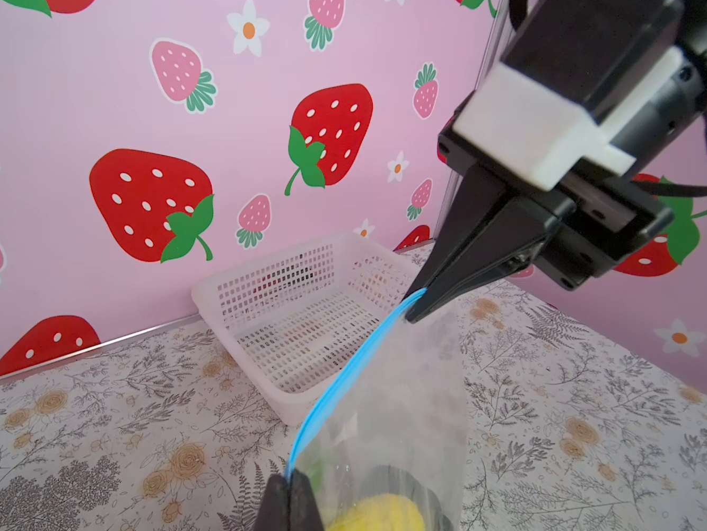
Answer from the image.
the surface at 700,499 depth - 0.502 m.
sensor-to-surface at 605,196 distance - 0.182 m.
farther item, the surface at 625,96 vs the surface at 311,504 - The surface at 625,96.
the surface at 522,436 range from camera - 0.526 m.
the surface at 239,269 z distance from camera - 0.566 m.
the surface at 248,96 z-depth - 0.549 m.
Euclidean the surface at 239,269–the surface at 625,96 - 0.523 m.
